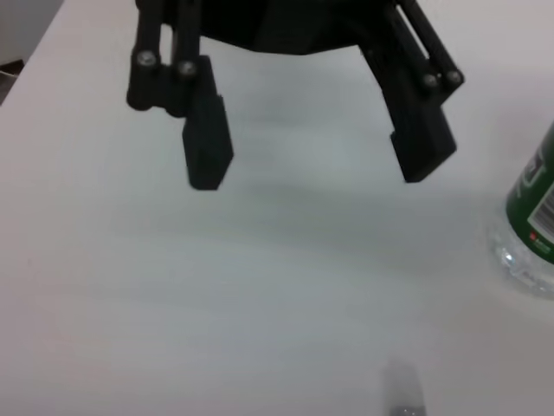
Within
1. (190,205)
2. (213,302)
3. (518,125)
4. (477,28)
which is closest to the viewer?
(213,302)

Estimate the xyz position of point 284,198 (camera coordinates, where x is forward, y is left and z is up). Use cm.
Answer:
(29.1, -0.1, 0.6)

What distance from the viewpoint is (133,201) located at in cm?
28.3

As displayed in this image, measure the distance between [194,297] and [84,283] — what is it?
0.052 meters

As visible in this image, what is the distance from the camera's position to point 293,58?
36.8 cm

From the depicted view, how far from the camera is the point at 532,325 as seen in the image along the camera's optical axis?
254mm

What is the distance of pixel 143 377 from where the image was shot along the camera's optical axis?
22.5cm

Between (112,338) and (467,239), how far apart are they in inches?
7.29

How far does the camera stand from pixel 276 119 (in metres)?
0.330

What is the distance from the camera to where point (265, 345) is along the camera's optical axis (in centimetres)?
23.8

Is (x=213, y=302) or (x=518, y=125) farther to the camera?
(x=518, y=125)

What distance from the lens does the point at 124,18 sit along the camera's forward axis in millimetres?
384

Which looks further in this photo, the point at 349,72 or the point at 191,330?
the point at 349,72

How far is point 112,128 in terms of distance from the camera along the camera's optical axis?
31.5 centimetres

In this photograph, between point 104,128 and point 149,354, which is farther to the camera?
point 104,128

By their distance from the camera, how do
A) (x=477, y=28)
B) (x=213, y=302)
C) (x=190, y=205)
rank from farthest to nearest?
(x=477, y=28)
(x=190, y=205)
(x=213, y=302)

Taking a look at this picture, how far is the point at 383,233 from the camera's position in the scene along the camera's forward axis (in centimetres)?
28.1

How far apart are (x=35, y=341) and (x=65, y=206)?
0.075 metres

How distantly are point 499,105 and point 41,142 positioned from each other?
289 mm

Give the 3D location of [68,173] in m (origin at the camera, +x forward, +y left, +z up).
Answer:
(0.291, 0.118, 0.020)

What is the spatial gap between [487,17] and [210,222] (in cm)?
28.9

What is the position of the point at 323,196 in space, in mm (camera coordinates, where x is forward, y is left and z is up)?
(294, -23, 7)

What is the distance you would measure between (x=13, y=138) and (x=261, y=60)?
165 millimetres
